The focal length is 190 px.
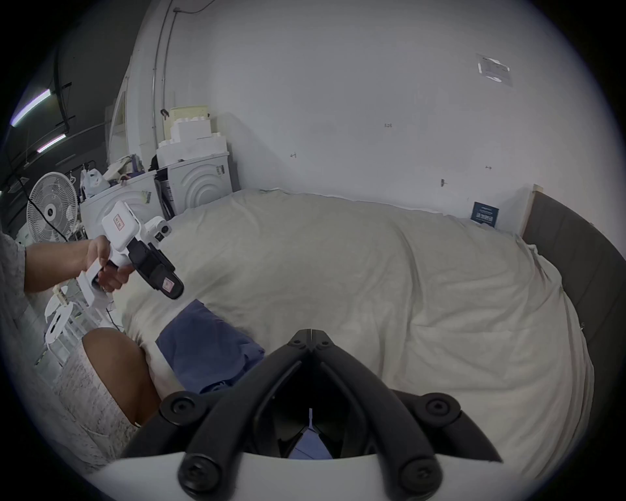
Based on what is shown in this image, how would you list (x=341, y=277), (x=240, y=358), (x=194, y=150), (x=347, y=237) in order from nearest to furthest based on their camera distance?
(x=240, y=358) → (x=341, y=277) → (x=347, y=237) → (x=194, y=150)

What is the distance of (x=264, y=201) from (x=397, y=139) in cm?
84.7

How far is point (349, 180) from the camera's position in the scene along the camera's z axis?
1.113 meters

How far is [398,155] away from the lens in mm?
895

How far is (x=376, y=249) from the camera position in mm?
555

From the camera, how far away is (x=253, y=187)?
5.035 feet

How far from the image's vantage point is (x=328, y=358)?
0.070 m

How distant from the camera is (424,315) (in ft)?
1.080

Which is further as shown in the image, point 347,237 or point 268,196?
point 268,196

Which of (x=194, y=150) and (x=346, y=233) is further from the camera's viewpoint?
(x=194, y=150)

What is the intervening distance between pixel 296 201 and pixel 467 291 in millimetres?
903

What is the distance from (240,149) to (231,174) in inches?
11.35

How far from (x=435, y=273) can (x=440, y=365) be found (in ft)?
0.878

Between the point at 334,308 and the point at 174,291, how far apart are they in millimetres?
311

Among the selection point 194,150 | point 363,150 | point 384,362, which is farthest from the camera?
point 194,150

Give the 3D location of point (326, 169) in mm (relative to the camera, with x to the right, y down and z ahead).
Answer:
(91, -536, 1147)

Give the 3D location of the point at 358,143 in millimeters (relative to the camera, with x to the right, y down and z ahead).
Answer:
(272, -644, 969)

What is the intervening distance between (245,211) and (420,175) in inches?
38.97

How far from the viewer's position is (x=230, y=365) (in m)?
0.215

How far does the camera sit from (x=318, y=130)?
103.9 centimetres

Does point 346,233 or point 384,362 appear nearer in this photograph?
point 384,362

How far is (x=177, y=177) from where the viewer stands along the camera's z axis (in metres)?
0.993

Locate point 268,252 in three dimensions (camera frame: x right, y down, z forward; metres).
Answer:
(-0.138, 0.006, 0.567)
